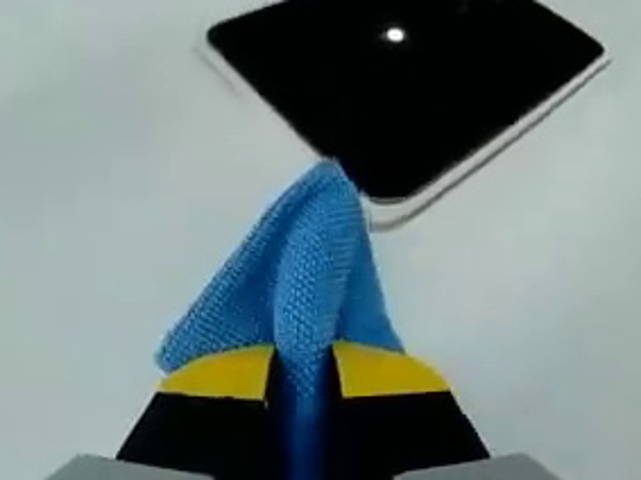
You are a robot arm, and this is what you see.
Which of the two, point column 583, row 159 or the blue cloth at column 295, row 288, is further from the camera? point column 583, row 159
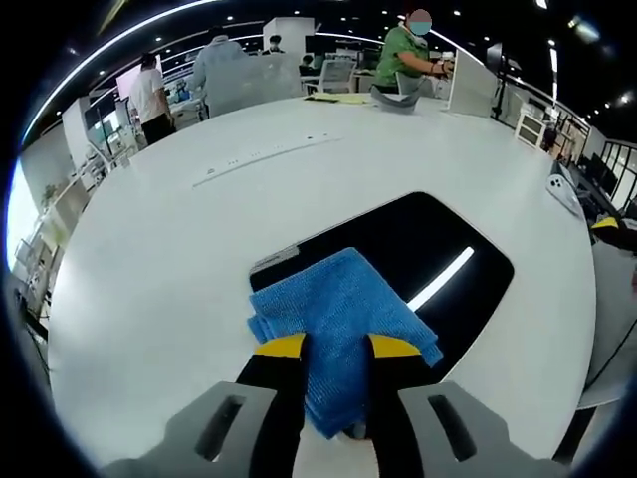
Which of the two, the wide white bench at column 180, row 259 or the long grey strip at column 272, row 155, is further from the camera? the long grey strip
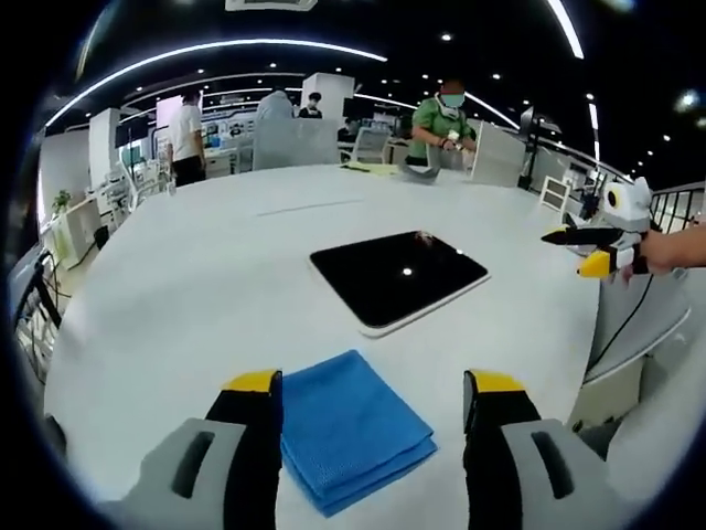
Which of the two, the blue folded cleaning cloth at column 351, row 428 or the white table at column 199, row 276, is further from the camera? the white table
